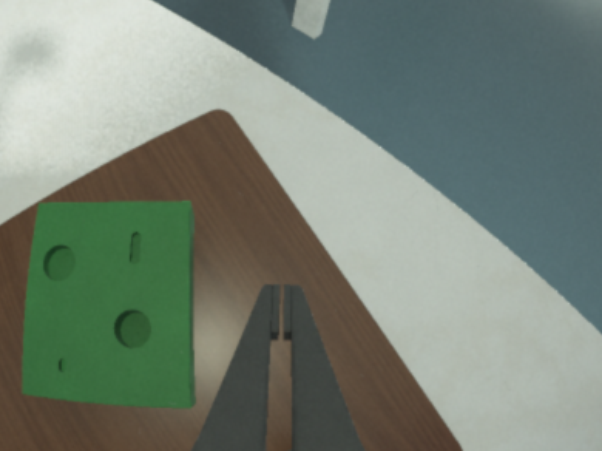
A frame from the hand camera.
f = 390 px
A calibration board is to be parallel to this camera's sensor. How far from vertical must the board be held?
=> Roughly 68°.
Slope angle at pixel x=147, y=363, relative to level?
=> Roughly 0°.
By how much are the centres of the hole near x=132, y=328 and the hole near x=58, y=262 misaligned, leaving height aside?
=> Roughly 66 millimetres.
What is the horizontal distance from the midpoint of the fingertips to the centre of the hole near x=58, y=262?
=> Roughly 135 millimetres.
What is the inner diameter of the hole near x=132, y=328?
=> Roughly 23 millimetres.
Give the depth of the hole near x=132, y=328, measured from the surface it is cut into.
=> Roughly 15 millimetres.
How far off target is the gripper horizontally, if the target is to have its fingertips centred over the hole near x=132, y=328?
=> Roughly 78 millimetres.
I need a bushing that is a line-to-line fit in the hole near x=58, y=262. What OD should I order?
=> Roughly 24 millimetres.
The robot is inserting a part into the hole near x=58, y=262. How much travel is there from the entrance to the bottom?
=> Roughly 8 millimetres.
